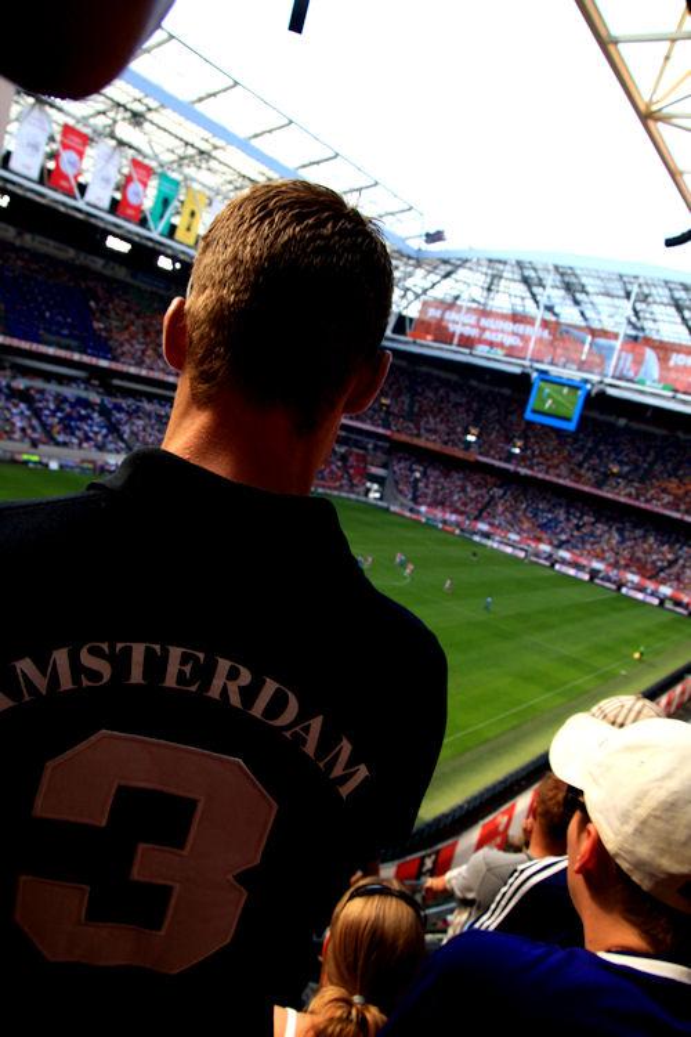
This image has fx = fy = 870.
Depth of the number 3 on jacket near x=173, y=867 from the viewer?
[a] 126.5 centimetres [b] 238.2 centimetres [c] 67.2 centimetres
c
Let me know the depth of the spot at pixel x=295, y=697.
[a] 111.4 centimetres [b] 68.2 centimetres [c] 182.0 centimetres [d] 297.4 centimetres
b
Work out how far the spot at pixel x=20, y=675 is from the camera's viewpoint.
[a] 118.2 centimetres [b] 224.9 centimetres [c] 62.2 centimetres
c
What's the distance from my viewpoint to the spot at pixel x=393, y=656?
[a] 71.6 centimetres [b] 122.2 centimetres
a
how far away is the spot at pixel x=248, y=669 from the camera in this shot
[a] 66.5 centimetres [b] 109.9 centimetres
a
